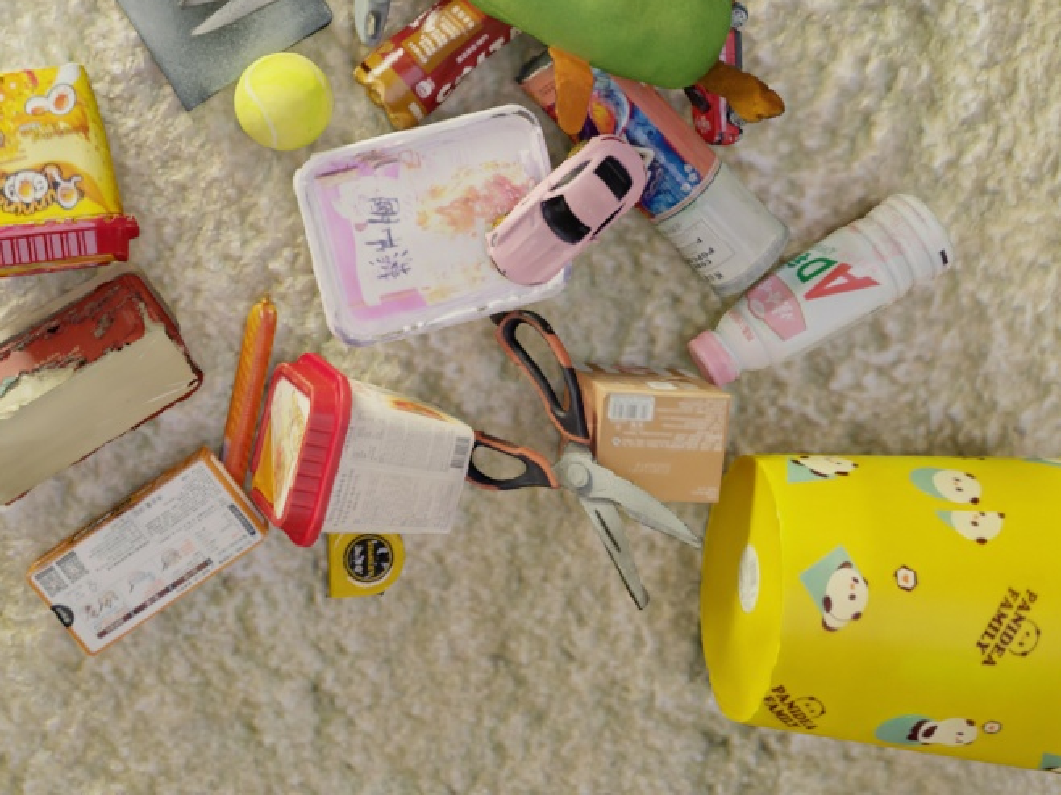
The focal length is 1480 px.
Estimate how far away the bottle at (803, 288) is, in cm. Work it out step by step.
Edge pixels: (698, 367), (939, 220)
True size across the line of sight ≈ 20.5 cm
Size in pixels = √((939 - 698)² + (367 - 220)²) = 282 px
Depth = focal length × true size / size in pixels = 1480 × 20.5 / 282 = 107.6 cm
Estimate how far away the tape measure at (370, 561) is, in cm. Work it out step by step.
Edge pixels: (327, 566), (404, 566)
True size across the line of sight ≈ 5.5 cm
Size in pixels = 404 - 327 = 77 px
Depth = focal length × true size / size in pixels = 1480 × 5.5 / 77 = 105.7 cm
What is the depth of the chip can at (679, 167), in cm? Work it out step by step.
Edge pixels: (545, 53), (759, 279)
True size across the line of sight ≈ 21.8 cm
Size in pixels = √((759 - 545)² + (279 - 53)²) = 311 px
Depth = focal length × true size / size in pixels = 1480 × 21.8 / 311 = 103.7 cm
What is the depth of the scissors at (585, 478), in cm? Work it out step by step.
Edge pixels: (522, 309), (687, 544)
True size across the line of sight ≈ 19.4 cm
Size in pixels = √((687 - 522)² + (544 - 309)²) = 287 px
Depth = focal length × true size / size in pixels = 1480 × 19.4 / 287 = 100.0 cm
